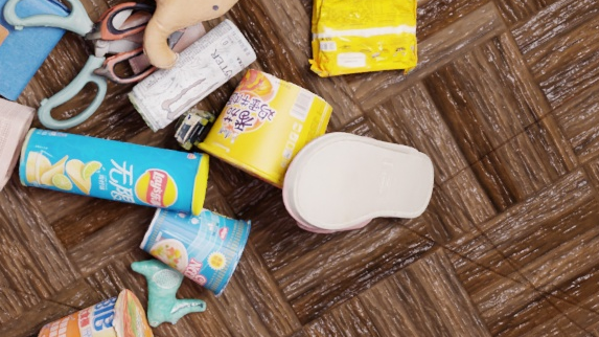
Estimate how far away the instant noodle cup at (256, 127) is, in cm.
110.1
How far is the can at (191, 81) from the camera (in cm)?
109.4
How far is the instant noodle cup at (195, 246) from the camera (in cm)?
114.1
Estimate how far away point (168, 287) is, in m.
1.16
